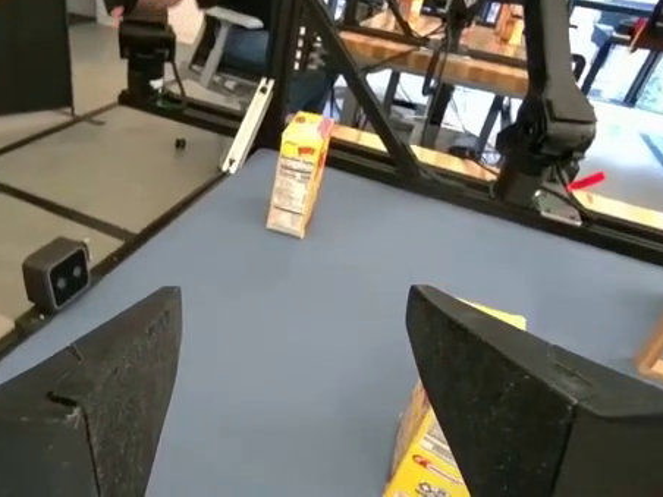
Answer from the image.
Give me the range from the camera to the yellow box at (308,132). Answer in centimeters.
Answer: roughly 49.1 centimeters
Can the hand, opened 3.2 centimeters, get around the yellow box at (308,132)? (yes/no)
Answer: no
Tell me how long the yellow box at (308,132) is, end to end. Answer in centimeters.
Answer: roughly 13.3 centimeters
